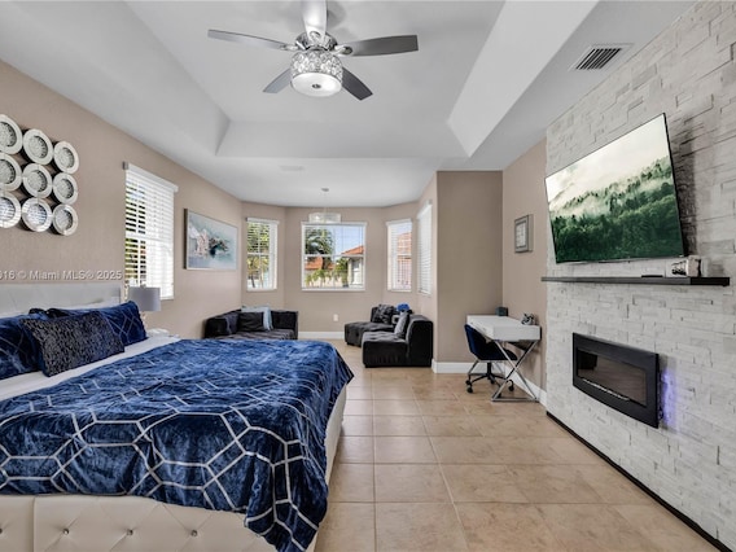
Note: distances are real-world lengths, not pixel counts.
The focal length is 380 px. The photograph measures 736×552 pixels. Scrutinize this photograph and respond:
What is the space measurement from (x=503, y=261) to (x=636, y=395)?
9.36 ft

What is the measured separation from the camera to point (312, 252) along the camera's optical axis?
26.5 feet

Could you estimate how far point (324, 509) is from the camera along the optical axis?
1542mm

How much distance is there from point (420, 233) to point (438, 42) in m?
3.99

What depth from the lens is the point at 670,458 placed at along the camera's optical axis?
218cm

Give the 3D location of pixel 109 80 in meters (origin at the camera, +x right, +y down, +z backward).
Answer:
(-1.93, -1.45, -2.86)

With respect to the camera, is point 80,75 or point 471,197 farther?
point 471,197

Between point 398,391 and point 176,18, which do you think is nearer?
point 176,18

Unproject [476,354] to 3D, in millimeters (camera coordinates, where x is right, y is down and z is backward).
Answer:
(1191, 860, -4191)

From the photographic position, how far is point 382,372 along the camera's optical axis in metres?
5.27

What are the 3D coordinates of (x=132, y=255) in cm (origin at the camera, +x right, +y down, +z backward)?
(-245, -21, -401)

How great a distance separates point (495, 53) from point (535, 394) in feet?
10.9

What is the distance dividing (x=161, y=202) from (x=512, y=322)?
4342mm

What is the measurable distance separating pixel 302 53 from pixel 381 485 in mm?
2820

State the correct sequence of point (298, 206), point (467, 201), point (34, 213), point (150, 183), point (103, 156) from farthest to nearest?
1. point (298, 206)
2. point (467, 201)
3. point (150, 183)
4. point (103, 156)
5. point (34, 213)

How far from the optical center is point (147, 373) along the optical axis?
89.3 inches

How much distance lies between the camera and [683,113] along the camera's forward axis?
211cm

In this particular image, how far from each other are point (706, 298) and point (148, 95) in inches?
160

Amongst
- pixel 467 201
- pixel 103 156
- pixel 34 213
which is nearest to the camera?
pixel 34 213

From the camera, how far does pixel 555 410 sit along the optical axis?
3.52m

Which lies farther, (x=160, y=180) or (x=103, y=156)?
(x=160, y=180)

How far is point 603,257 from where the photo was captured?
8.92 ft

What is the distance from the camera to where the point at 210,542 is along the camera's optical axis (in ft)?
5.03
